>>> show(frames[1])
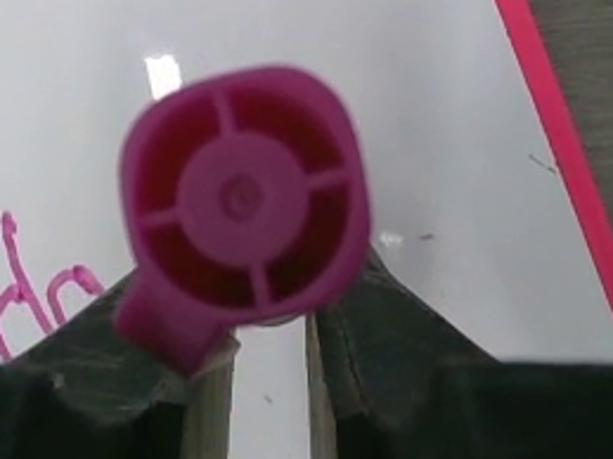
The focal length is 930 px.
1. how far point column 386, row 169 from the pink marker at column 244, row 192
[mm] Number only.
125
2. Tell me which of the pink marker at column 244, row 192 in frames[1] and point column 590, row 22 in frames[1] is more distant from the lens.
point column 590, row 22 in frames[1]
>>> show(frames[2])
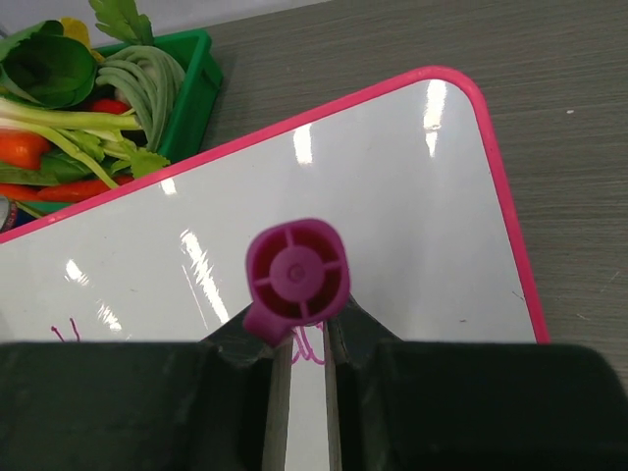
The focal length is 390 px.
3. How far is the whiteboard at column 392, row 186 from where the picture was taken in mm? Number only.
186
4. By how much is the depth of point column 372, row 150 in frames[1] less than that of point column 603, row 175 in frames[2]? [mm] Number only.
112
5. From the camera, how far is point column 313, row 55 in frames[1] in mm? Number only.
185
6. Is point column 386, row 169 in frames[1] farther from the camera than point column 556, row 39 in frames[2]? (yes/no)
no
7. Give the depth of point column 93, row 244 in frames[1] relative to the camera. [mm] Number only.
200
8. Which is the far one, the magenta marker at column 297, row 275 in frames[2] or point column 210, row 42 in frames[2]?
point column 210, row 42 in frames[2]
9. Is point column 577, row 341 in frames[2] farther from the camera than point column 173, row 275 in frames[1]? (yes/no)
yes
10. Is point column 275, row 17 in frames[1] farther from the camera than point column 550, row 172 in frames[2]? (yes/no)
no
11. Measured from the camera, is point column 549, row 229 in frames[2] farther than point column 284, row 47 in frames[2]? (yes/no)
no
